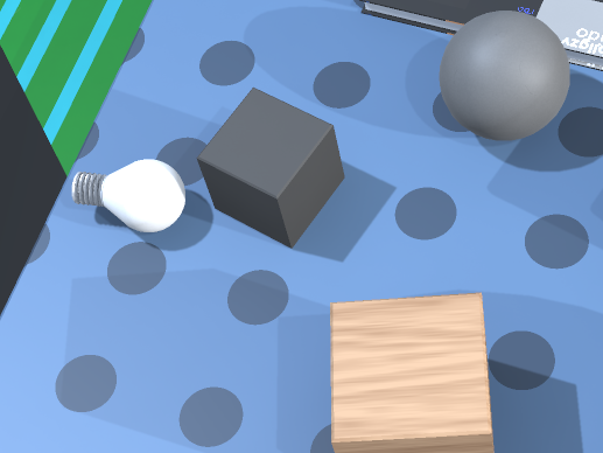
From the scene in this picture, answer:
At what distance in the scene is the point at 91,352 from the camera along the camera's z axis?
1.966 feet

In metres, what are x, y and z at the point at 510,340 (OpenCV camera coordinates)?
(0.080, 0.044, 0.575)

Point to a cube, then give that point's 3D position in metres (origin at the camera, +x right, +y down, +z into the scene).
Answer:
(272, 167), at (-0.011, -0.023, 0.585)

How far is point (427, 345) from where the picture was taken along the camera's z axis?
0.52m

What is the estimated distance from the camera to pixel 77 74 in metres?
1.57

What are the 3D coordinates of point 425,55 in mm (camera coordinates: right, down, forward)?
(54, -75, 652)

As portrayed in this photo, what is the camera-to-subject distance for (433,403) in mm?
507

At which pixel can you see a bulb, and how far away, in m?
(135, 194), 0.602 m

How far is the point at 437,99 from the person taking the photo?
0.64 meters

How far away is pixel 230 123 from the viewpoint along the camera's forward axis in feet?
1.97

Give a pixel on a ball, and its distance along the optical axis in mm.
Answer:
(504, 75), 582 mm

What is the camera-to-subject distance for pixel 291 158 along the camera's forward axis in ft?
1.92

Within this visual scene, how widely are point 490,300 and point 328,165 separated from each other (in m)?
0.09

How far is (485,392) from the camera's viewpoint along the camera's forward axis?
0.51m
